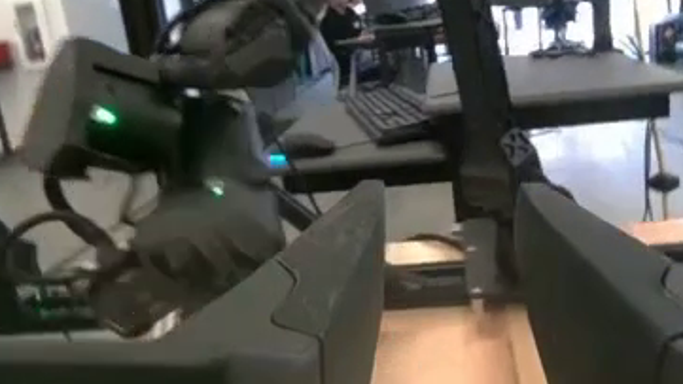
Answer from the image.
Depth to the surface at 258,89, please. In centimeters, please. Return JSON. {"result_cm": 38.1}
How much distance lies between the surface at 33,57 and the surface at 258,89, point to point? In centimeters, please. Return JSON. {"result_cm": 581.4}
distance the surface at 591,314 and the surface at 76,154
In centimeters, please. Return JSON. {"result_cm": 30.2}
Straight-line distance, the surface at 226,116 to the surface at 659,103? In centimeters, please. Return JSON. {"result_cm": 86.5}
